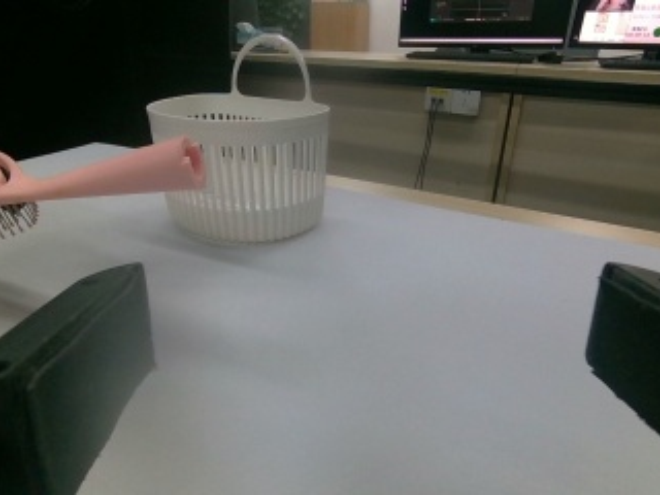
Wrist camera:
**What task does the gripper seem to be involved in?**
Probably putting a hairbrush in a basket

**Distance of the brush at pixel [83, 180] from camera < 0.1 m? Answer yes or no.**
no

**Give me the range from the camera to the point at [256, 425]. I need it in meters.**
0.201 m

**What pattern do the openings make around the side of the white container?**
They form rows of narrow vertical slots around its side.

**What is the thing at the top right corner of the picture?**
A computer monitor

